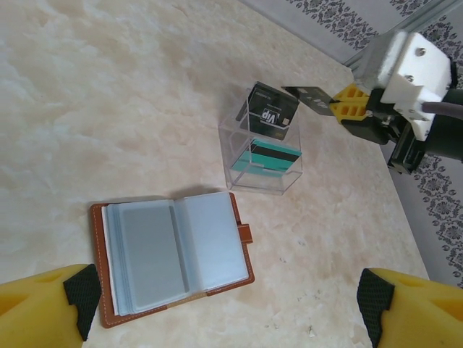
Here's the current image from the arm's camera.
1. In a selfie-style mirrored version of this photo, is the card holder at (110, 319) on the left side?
No
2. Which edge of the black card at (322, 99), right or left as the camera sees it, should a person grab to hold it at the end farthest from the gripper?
Right
